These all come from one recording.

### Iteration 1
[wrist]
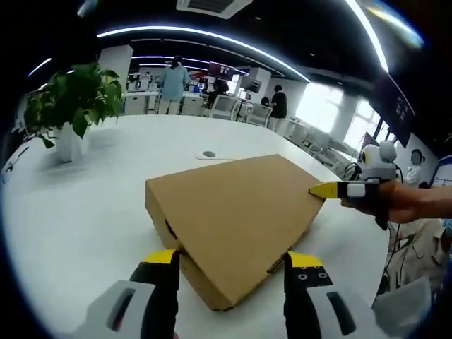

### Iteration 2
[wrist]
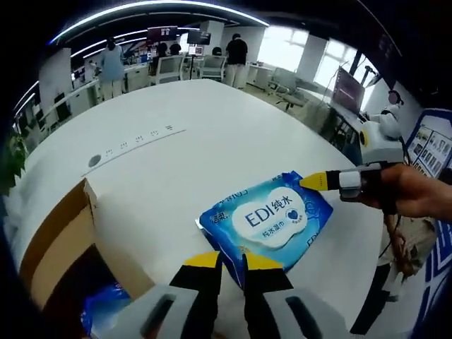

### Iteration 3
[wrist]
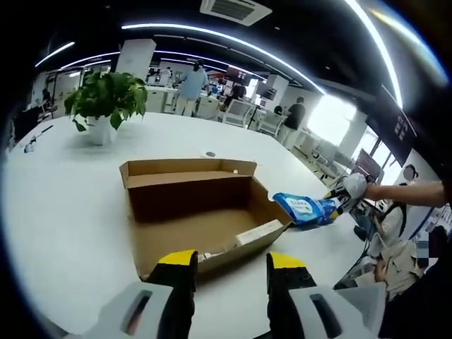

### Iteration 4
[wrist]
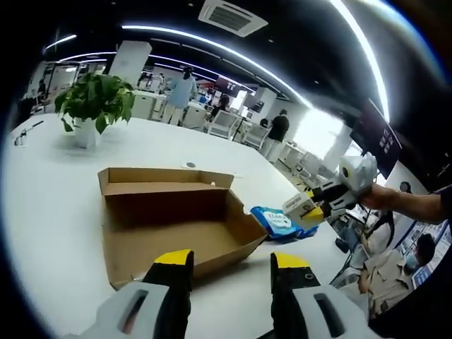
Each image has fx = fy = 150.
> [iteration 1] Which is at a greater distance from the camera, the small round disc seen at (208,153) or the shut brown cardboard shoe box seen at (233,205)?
Of the small round disc seen at (208,153) and the shut brown cardboard shoe box seen at (233,205), the camera is farther from the small round disc.
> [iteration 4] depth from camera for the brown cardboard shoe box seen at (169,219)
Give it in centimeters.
The distance between the lens and the brown cardboard shoe box seen at (169,219) is 31 centimeters.
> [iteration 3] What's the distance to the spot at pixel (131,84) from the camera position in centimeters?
The range from the camera to the spot at pixel (131,84) is 36 centimeters.
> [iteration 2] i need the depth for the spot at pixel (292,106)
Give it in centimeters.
The spot at pixel (292,106) is at a depth of 223 centimeters.
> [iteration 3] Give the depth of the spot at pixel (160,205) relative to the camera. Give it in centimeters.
The spot at pixel (160,205) has a depth from the camera of 27 centimeters.
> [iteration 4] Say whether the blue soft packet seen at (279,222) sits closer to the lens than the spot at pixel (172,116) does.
Yep.
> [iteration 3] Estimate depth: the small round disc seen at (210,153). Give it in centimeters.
The small round disc seen at (210,153) is at a depth of 60 centimeters.
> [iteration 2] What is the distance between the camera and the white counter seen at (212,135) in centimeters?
The white counter seen at (212,135) has a depth from the camera of 34 centimeters.
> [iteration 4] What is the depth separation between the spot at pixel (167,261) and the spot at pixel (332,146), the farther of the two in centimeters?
The spot at pixel (332,146) is more remote from the camera than the spot at pixel (167,261) by 367 centimeters.
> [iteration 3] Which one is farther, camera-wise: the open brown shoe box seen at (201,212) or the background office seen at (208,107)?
Measured from the camera, the farther of the open brown shoe box seen at (201,212) and the background office seen at (208,107) is the background office.
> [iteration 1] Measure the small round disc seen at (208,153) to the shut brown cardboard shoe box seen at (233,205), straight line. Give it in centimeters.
As the crow flies, the small round disc seen at (208,153) to the shut brown cardboard shoe box seen at (233,205) is 35 centimeters.
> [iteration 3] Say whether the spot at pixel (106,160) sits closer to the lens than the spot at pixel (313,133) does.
Yep.
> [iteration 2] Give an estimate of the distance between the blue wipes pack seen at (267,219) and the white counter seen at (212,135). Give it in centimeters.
The white counter seen at (212,135) lies at a distance from the blue wipes pack seen at (267,219) of about 25 centimeters.
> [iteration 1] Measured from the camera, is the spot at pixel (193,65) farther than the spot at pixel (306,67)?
Yep.
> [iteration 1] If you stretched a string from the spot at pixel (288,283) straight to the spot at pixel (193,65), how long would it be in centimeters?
The real-world distance between the spot at pixel (288,283) and the spot at pixel (193,65) is approximately 672 centimeters.
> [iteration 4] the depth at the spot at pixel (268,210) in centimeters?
The spot at pixel (268,210) lies at roughly 47 centimeters from the camera.
